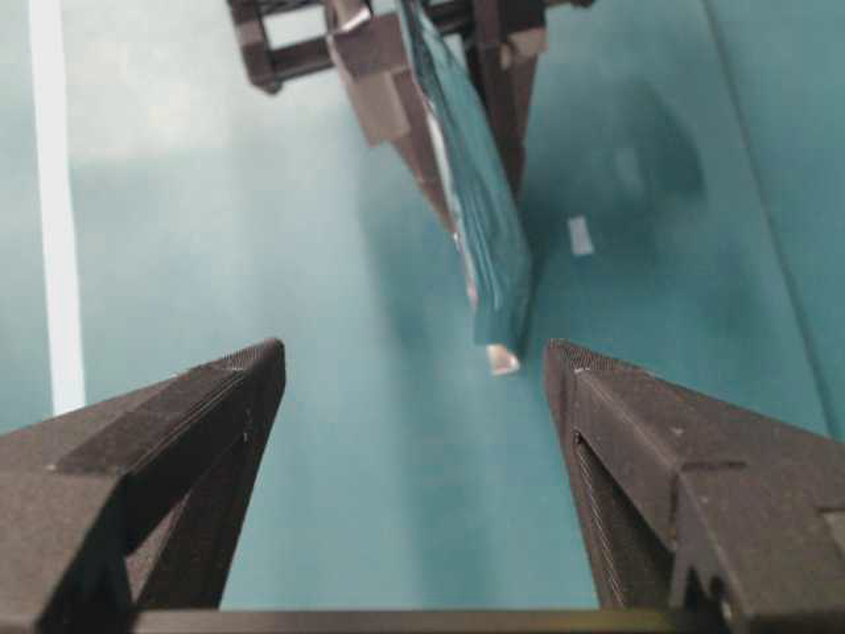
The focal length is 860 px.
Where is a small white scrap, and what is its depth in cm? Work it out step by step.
Pixel: (580, 237)
Edge pixels: (577, 217), (583, 255)
Span in the image = sqrt((583 - 577)^2 + (255 - 217)^2) = 38 px
Physical span: about 1.9 cm
Distance from the camera = focal length * physical span / span in the image = 860 * 1.9 / 38 = 43.0 cm
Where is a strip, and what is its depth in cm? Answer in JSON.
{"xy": [53, 198], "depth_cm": 43.5}
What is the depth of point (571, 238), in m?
0.402
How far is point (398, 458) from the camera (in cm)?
38.7
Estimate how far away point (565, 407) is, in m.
0.135
